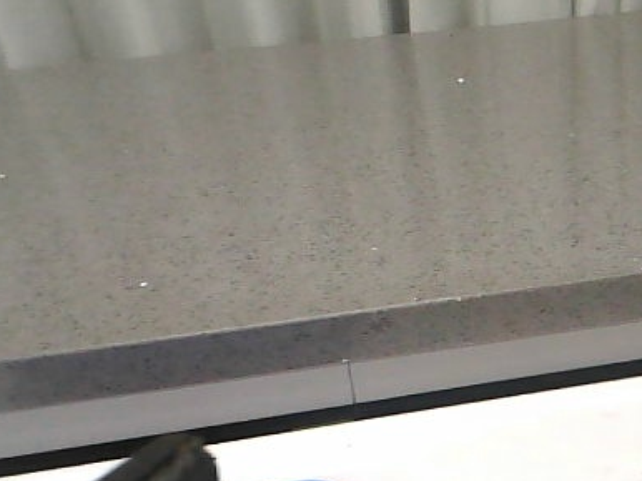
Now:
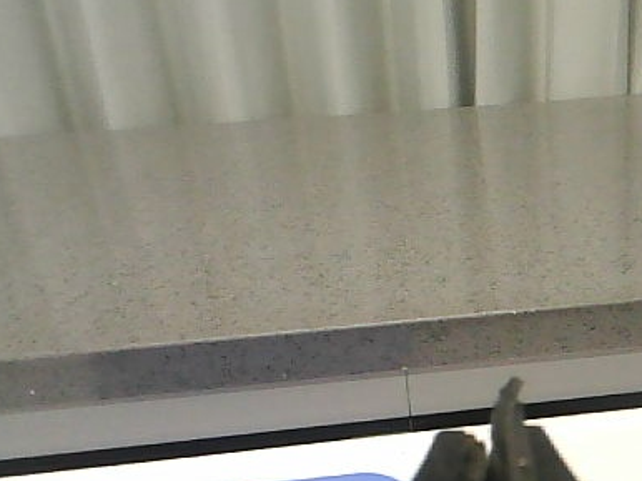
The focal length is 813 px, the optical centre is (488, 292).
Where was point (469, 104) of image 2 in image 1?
[404, 30]
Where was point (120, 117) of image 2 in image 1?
[19, 54]
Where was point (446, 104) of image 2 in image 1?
[378, 30]
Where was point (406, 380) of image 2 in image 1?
[348, 370]
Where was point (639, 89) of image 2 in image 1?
[584, 10]
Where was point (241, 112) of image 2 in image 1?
[154, 44]
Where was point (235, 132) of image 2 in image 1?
[148, 70]
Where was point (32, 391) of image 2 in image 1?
out of view
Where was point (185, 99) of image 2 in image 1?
[89, 31]
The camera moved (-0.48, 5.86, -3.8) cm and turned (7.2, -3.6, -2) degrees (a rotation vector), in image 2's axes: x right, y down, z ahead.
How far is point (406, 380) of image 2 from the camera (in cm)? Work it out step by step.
In image 1: (348, 370)
Lens distortion: small
Corrected for the turn = (348, 370) rotated by (-7.2, 3.6, 2) degrees = (393, 470)
Parallax in y = 470 − 380 = 90 px
Pixels from centre = 470 − 292 = 178 px
Depth = (focal length × move down − pixels from centre × move ahead) / parallax = (813 × 5.86 − 178 × (-3.8)) / 90 = (4764.18 − (-676.4)) / 90 = 5440.58 / 90 = 60.5 cm
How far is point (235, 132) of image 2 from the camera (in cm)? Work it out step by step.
In image 1: (148, 70)
Lens distortion: small
Corrected for the turn = (148, 70) rotated by (-7.2, 3.6, 2) degrees = (220, 170)
Parallax in y = 170 − 132 = 38 px
Pixels from centre = 170 − 292 = -122 px
Depth = (focal length × move down − pixels from centre × move ahead) / parallax = (813 × 5.86 − (-122) × (-3.8)) / 38 = (4764.18 − 463.6) / 38 = 4300.58 / 38 = 113.2 cm
